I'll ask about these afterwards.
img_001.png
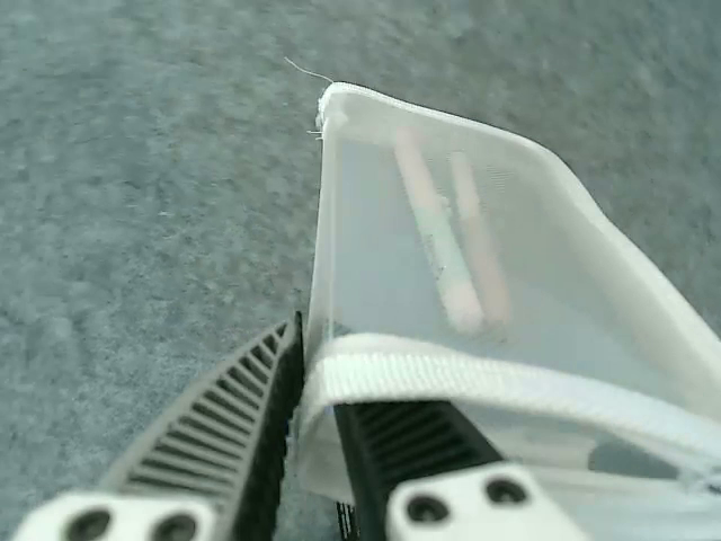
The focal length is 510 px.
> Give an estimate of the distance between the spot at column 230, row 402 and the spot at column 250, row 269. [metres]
Roughly 0.165 meters.
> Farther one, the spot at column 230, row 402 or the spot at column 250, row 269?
The farther one is the spot at column 250, row 269.
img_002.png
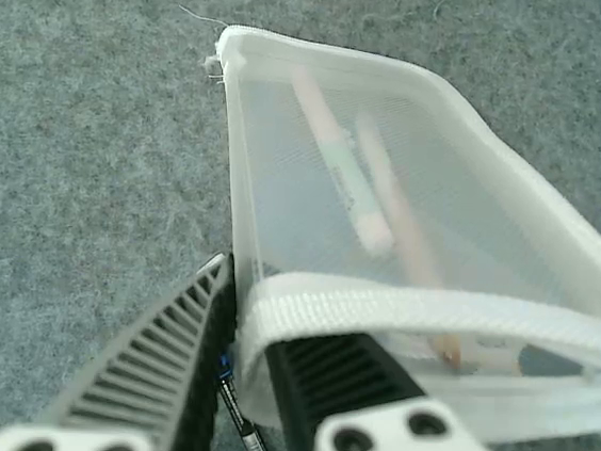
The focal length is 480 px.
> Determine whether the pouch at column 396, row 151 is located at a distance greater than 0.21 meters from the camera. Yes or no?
Yes
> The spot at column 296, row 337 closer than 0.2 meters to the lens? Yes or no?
Yes
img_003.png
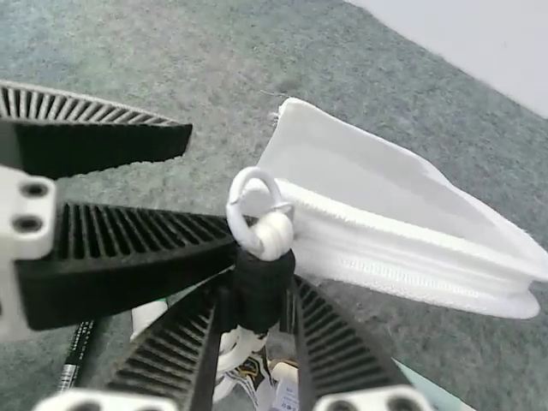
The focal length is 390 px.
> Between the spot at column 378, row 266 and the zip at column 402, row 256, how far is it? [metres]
Roughly 0.012 meters in a straight line.
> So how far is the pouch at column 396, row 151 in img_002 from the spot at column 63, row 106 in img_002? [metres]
Approximately 0.176 meters.
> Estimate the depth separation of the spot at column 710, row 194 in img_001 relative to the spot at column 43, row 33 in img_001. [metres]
by 0.043 meters
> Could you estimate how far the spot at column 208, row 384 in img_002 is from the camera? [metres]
The spot at column 208, row 384 in img_002 sits about 0.092 meters away.
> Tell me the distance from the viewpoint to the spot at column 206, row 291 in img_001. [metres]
Somewhere near 0.251 meters.
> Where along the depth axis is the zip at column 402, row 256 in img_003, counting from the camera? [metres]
0.166 meters from the camera.
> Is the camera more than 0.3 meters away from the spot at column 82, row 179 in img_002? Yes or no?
No
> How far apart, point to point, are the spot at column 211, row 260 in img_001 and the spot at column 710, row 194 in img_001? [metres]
Roughly 0.275 meters.
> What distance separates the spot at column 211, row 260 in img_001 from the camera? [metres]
Around 0.251 meters.
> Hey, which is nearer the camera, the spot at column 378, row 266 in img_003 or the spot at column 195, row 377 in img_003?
The spot at column 195, row 377 in img_003 sits closer.
